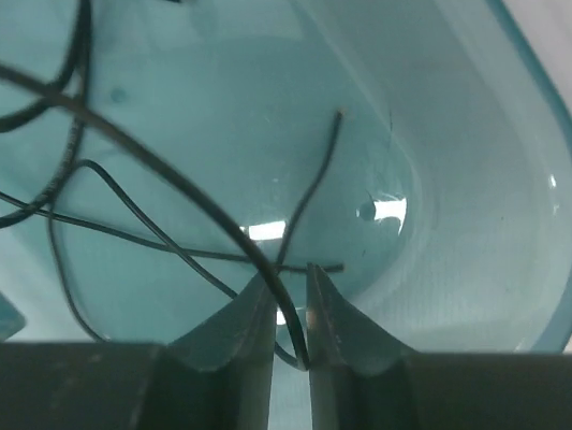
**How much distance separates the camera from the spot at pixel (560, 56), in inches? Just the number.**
6.9

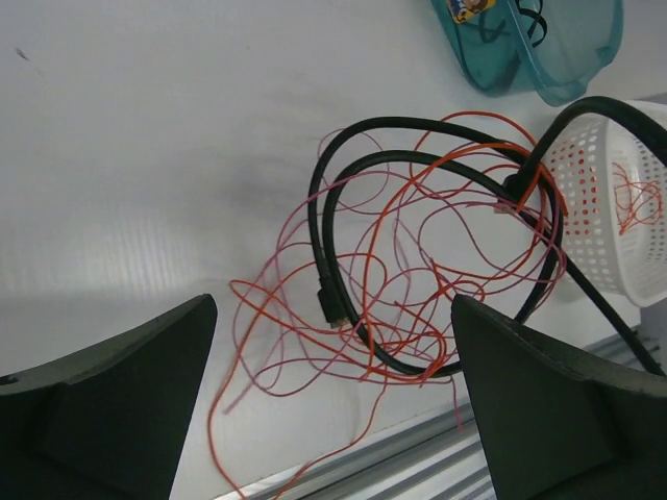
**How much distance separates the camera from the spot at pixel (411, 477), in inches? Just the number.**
14.2

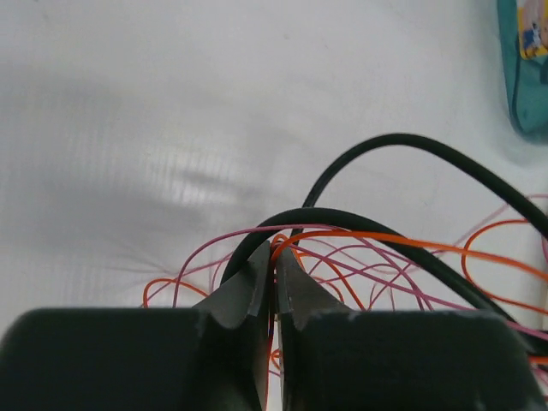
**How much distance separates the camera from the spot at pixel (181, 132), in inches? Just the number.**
7.5

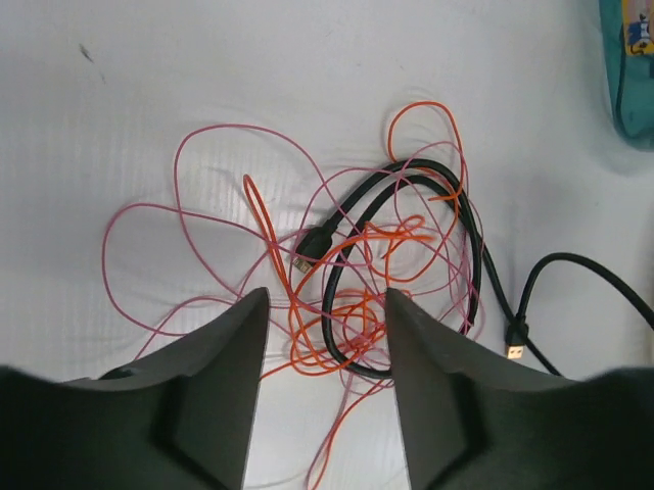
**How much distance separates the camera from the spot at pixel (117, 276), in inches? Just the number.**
7.5

